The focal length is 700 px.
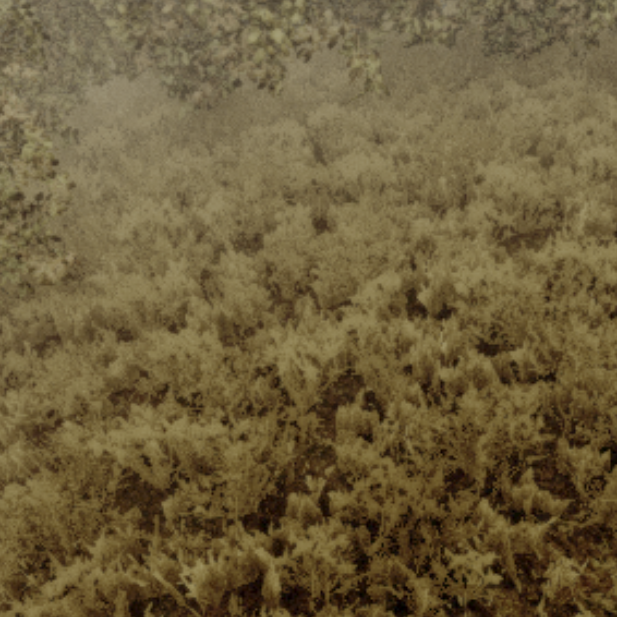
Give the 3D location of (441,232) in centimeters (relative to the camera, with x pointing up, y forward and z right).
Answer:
(76, 669, 126)

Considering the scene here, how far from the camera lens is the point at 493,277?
5.65 meters

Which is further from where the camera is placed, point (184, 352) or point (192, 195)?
point (192, 195)

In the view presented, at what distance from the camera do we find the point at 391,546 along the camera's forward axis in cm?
417

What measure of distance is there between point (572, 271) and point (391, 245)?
1.50 meters

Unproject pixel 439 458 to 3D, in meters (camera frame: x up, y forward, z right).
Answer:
(-1.01, 4.91, 0.89)

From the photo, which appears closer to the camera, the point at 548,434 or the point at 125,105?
the point at 548,434

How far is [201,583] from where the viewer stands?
13.6 ft

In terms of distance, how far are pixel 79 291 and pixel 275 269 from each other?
1.90 metres

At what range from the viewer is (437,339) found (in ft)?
17.9

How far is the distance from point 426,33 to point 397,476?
5975 mm

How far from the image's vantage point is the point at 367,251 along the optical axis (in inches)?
238

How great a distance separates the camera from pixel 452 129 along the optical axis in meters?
7.56

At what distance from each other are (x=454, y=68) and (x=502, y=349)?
17.6 feet

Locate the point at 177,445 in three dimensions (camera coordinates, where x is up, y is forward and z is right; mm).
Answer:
(-957, 5006, -938)

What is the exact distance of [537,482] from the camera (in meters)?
4.65

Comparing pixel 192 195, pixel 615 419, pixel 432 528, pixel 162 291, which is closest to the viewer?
pixel 432 528

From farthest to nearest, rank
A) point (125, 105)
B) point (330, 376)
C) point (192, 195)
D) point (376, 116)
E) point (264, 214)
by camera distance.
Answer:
point (125, 105) → point (376, 116) → point (192, 195) → point (264, 214) → point (330, 376)

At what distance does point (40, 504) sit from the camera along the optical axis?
424cm

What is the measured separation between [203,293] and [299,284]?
0.96m

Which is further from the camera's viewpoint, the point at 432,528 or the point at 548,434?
the point at 548,434

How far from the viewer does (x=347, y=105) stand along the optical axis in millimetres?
8980

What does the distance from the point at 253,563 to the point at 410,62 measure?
23.1ft
